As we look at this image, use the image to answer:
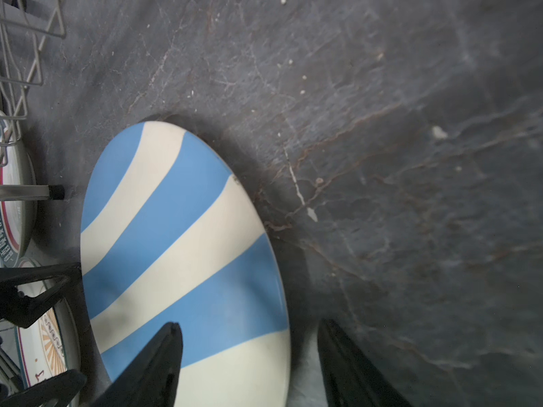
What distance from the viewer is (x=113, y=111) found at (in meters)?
0.167

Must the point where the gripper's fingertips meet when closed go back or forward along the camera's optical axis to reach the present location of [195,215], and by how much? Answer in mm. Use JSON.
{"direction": "forward", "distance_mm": 28}

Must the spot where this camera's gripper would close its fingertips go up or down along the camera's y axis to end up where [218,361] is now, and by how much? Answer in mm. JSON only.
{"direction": "down", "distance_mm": 30}

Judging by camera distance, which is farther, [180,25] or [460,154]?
[180,25]

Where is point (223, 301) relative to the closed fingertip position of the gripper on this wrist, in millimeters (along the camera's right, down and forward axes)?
(-15, -2, 24)

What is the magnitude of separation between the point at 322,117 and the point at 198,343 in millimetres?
130

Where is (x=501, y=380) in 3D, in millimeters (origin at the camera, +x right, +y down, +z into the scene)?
(68, 49, 75)

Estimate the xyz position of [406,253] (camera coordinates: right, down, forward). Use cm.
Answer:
(4.6, 1.6, 8.4)

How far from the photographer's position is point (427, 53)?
0.253 feet

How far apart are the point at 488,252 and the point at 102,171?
0.726ft

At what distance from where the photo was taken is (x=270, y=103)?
104mm

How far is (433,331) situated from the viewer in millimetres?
82

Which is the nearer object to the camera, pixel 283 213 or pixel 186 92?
pixel 283 213

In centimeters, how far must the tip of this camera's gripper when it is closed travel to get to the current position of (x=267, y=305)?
1.5

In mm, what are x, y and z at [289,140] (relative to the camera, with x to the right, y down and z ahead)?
(7, -26, 101)

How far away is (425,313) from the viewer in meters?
0.083

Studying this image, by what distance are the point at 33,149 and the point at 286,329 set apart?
1.220ft

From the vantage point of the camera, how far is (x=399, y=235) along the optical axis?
0.084m

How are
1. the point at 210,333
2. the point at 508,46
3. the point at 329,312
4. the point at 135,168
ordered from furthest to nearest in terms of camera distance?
the point at 135,168
the point at 210,333
the point at 329,312
the point at 508,46

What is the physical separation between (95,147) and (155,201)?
0.336 feet

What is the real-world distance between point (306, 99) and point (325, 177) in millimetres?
31

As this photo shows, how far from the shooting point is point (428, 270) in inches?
3.20

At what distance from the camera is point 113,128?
0.550 ft

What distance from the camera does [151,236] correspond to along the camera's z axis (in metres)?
0.144

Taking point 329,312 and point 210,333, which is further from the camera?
point 210,333

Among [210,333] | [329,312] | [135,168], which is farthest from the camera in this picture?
[135,168]
